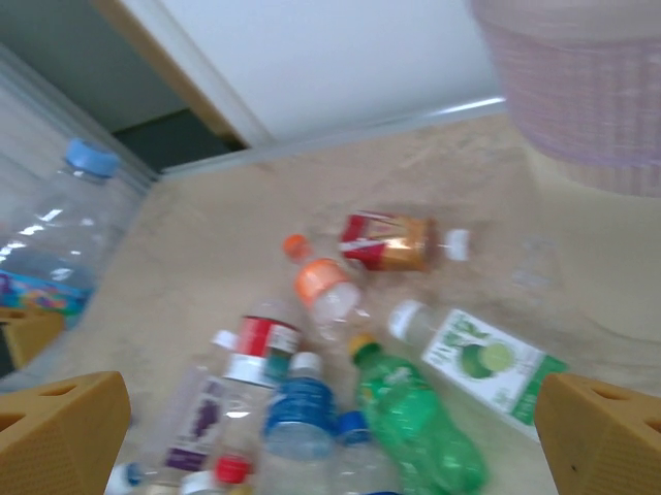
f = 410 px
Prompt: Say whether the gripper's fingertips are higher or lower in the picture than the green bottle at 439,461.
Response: In the picture, the gripper's fingertips appear higher than the green bottle at 439,461.

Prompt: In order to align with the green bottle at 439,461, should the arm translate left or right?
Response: The green bottle at 439,461? right.

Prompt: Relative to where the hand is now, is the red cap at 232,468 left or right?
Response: Left, no doubt.

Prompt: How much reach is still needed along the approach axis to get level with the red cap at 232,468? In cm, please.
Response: About 17.3 cm.

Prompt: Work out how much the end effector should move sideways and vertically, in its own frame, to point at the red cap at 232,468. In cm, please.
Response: Go 9.2 cm to the left and 28.4 cm down.

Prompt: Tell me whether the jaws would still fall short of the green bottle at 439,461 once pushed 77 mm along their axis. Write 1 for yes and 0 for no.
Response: 1

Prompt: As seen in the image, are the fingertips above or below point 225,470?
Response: In the image, the fingertips are above point 225,470.

